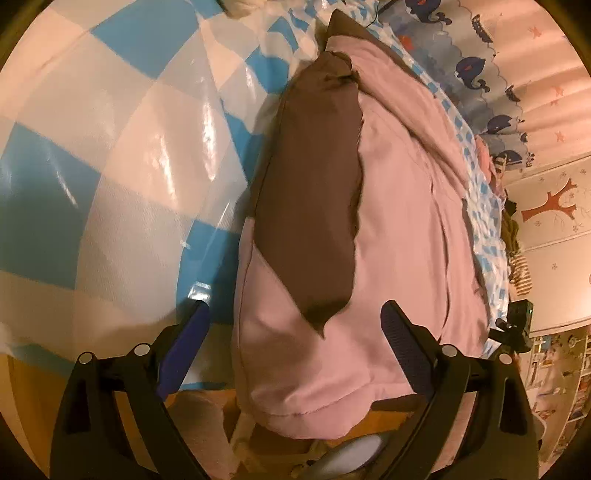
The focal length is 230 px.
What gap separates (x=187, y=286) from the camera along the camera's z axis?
0.340 ft

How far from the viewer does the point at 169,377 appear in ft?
0.200

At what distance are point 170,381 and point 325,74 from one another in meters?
0.287

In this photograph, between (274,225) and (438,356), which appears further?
(274,225)

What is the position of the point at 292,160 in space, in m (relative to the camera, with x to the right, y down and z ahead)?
(-0.001, -0.053, 0.144)

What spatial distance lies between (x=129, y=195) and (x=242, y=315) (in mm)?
81

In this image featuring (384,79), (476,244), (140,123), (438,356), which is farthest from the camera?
(476,244)

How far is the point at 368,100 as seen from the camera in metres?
0.275

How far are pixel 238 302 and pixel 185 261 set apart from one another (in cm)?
3.5

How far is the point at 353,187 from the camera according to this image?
17.7 cm

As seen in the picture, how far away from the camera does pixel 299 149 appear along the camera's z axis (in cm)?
15.0

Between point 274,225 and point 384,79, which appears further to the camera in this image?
point 384,79

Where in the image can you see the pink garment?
(398,229)

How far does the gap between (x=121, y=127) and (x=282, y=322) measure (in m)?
0.130

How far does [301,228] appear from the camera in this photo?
135 mm

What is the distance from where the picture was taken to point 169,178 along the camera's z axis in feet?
0.321

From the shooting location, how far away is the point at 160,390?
5.2cm

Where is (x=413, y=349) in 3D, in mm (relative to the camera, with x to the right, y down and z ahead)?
(47, 43, 74)
